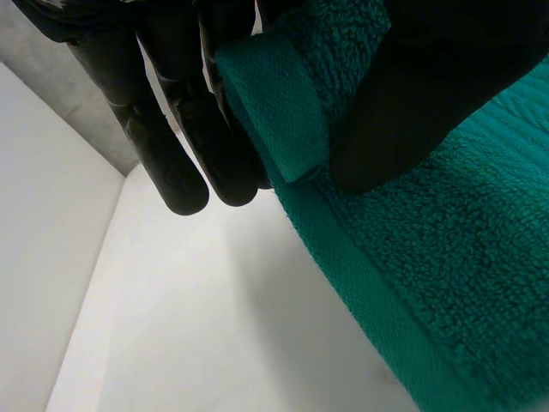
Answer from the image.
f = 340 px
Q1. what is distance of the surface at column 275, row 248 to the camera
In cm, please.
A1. Around 25 cm

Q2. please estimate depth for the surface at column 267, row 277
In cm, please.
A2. Around 23 cm

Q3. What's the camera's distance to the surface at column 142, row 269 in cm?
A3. Around 34 cm

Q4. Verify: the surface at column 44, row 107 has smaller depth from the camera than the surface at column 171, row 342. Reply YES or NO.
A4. NO

